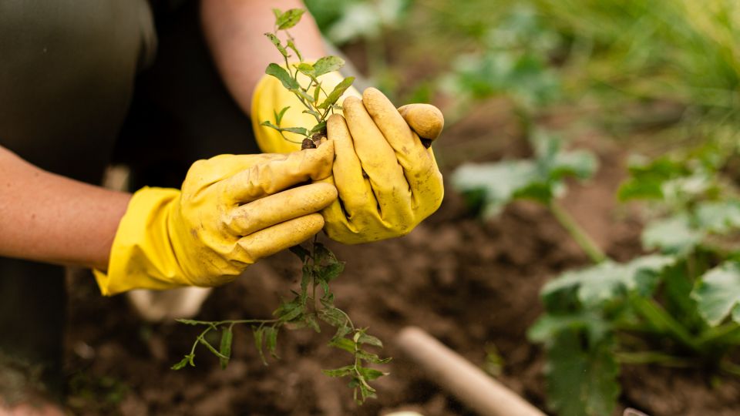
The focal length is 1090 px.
Query: Which of the glove cuff near (142, 246) and the plant stem near (664, 321) is at the front, depth-wise?
Result: The glove cuff.
Query: Which one is deeper in the image, the squash plant leaf near (523, 176) or the yellow rubber glove near (218, 220)?
Result: The squash plant leaf.
Query: Identify the one closer to the camera: pixel (270, 233) or pixel (591, 109).
Result: Pixel (270, 233).
Query: Tell me the distance between the camera and pixel (200, 202).
Result: About 0.878 m.
Query: the depth at pixel (5, 179)?
Result: About 0.908 m.
Query: need distance the squash plant leaf near (523, 176) to the yellow rubber glove near (218, 220)
Result: About 0.486 m.
